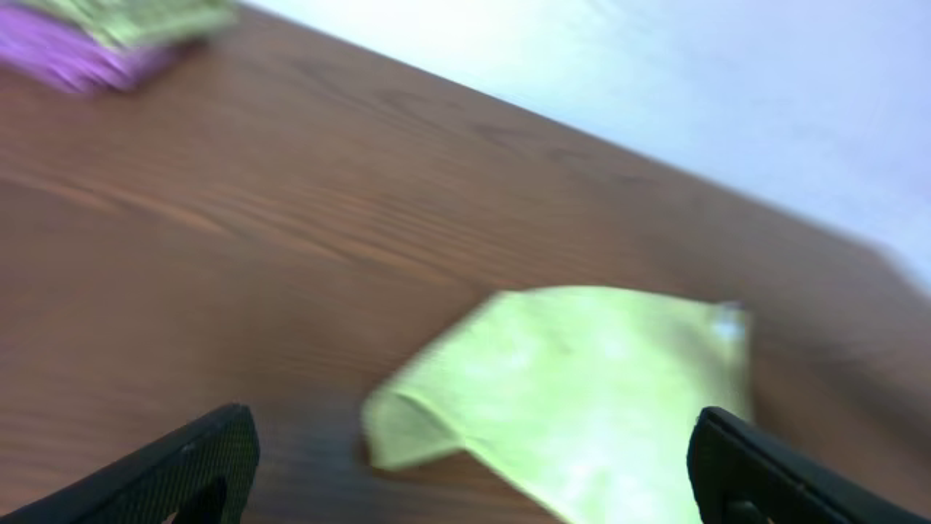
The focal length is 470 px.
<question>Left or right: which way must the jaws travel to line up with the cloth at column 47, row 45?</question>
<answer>left</answer>
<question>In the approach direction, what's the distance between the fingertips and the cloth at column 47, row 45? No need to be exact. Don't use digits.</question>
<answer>twenty-seven centimetres</answer>
